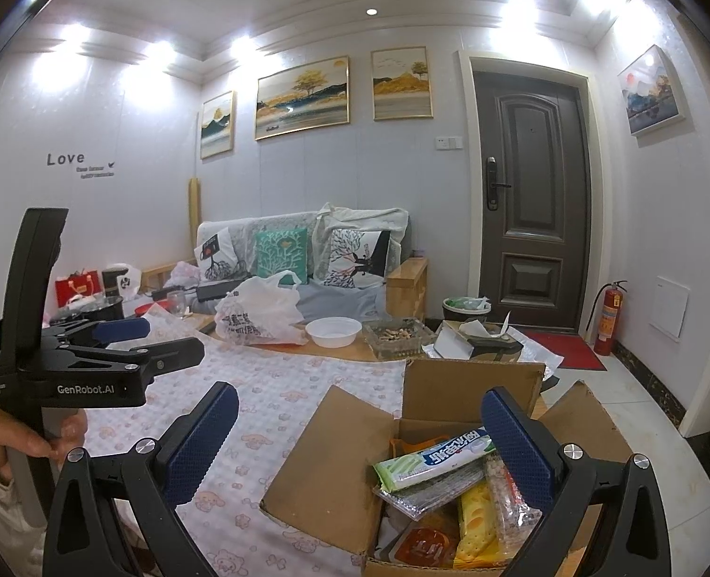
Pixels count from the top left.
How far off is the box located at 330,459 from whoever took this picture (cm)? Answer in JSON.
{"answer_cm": 18.5}
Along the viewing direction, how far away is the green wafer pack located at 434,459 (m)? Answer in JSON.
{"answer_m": 0.182}
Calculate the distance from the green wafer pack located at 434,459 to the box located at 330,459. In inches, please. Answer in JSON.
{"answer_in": 3.0}
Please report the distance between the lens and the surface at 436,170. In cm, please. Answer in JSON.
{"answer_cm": 170.6}
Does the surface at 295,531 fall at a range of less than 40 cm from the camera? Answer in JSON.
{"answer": true}
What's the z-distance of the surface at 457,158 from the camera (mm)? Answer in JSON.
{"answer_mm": 1652}
